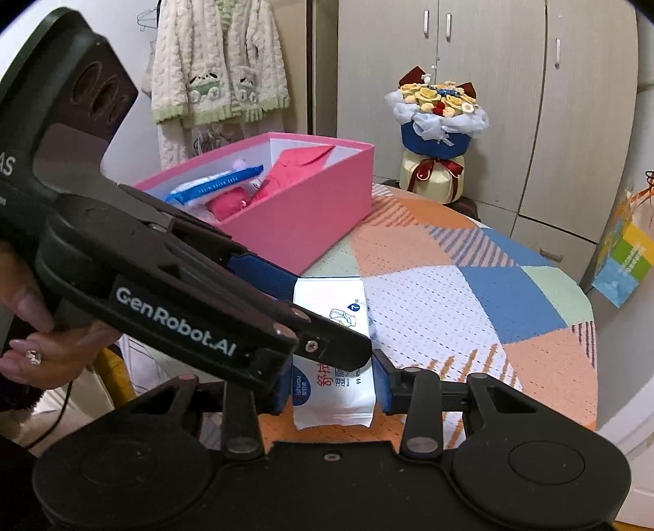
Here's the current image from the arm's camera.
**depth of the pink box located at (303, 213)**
30.6 cm

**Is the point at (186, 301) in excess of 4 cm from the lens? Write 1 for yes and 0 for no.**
1

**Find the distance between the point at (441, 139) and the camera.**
67.0 cm

